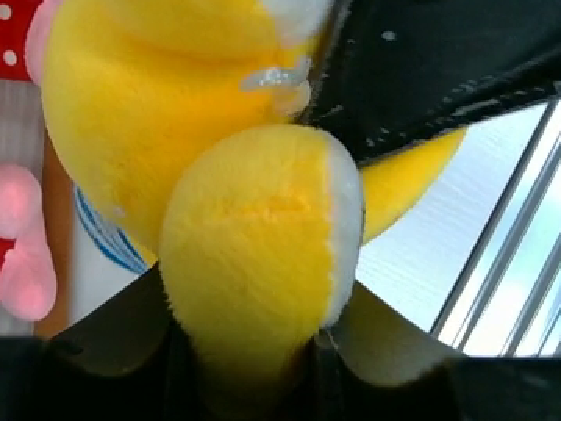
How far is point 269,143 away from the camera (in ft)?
0.26

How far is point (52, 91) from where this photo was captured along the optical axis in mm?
99

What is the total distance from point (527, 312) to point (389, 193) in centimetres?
33.9

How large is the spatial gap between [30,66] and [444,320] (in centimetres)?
30.0

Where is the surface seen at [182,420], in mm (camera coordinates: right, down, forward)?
(-13, 27, 82)

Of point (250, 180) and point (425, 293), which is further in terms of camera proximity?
point (425, 293)

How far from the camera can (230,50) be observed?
88 millimetres

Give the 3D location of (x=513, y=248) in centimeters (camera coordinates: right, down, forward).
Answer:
(15.2, 2.4, 41.1)

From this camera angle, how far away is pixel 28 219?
1.025 feet

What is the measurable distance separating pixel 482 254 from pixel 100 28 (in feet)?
1.19

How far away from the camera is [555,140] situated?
1.352 feet

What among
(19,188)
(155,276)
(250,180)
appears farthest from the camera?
(19,188)

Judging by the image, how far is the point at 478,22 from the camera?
94 mm

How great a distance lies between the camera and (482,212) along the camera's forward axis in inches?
16.16

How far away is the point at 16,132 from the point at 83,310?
0.12 meters

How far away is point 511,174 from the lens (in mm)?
411

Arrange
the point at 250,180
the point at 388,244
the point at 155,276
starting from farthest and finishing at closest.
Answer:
the point at 388,244
the point at 155,276
the point at 250,180

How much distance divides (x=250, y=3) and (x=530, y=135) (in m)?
0.37

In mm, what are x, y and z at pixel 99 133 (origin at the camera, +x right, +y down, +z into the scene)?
(-29, -12, 95)

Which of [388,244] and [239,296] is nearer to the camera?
[239,296]

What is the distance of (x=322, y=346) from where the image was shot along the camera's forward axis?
0.08 m

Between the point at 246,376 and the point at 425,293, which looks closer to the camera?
the point at 246,376

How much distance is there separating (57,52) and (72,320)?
332 millimetres
